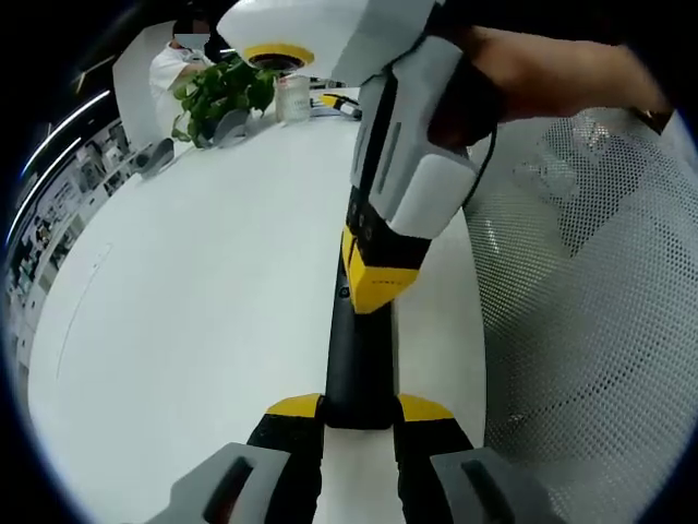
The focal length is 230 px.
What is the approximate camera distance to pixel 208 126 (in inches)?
15.14

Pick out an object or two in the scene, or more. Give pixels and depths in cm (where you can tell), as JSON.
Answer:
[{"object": "potted plant", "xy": [224, 93]}, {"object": "white table", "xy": [196, 283], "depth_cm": 17.9}, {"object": "white cup", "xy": [292, 96], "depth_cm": 42.0}, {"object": "long black remote control", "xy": [358, 365], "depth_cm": 11.2}, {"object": "white mesh chair", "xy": [590, 326]}]

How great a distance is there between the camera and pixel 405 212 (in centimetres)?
6.7

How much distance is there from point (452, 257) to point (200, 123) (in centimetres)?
64.2

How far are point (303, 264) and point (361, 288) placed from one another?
0.096m

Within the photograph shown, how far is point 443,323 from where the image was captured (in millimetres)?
153

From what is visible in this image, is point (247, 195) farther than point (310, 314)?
Yes

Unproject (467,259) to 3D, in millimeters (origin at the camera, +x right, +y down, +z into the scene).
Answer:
(93, -17, 186)

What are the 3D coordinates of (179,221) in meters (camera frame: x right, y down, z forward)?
(-0.251, -0.079, 0.239)

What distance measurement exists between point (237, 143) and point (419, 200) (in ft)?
1.710

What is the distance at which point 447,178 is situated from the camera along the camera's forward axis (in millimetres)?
56

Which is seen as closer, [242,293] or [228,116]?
[242,293]

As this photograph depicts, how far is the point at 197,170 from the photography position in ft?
1.090

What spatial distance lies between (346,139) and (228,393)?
1.312ft

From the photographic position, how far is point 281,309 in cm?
16.4

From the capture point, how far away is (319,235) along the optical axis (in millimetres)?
208

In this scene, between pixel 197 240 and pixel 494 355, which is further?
pixel 197 240

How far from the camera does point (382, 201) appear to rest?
0.072 meters
